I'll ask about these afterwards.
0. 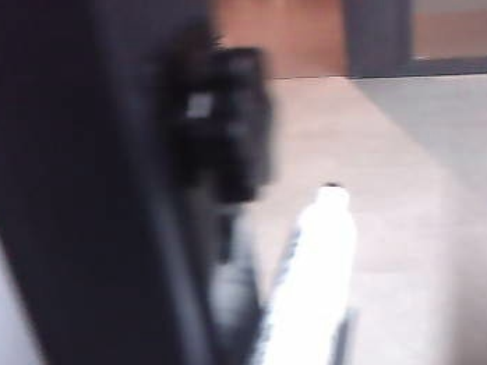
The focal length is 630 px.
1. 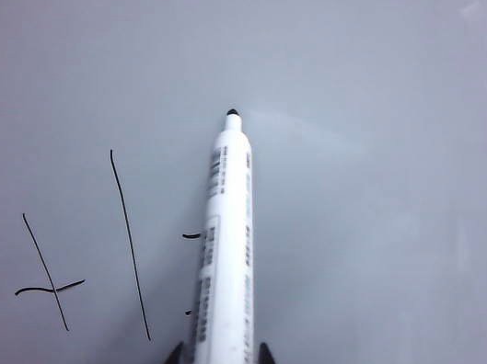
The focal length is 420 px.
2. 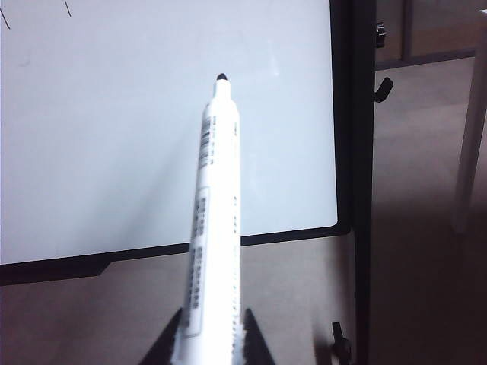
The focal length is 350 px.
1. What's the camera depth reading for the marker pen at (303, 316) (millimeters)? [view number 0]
123mm
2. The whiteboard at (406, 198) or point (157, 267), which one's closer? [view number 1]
The whiteboard at (406, 198)
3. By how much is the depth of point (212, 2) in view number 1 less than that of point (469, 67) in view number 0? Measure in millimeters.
2389mm
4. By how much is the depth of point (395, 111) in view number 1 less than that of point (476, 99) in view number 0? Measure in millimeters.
2318mm
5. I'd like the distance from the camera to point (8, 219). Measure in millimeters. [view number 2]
440mm
